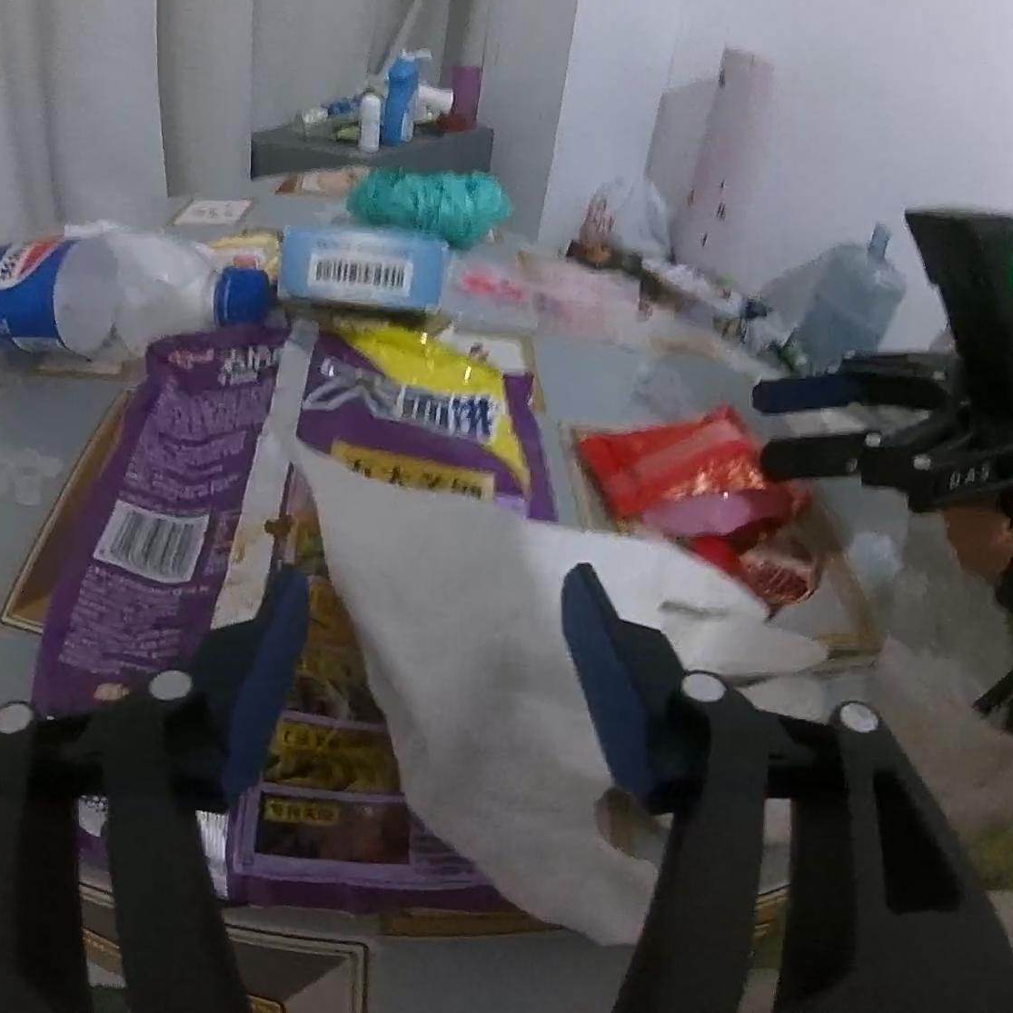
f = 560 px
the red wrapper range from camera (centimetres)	22.0
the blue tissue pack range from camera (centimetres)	24.9
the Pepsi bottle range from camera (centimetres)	23.4
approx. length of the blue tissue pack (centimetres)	7.9
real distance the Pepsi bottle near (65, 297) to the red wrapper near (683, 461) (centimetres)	30.1
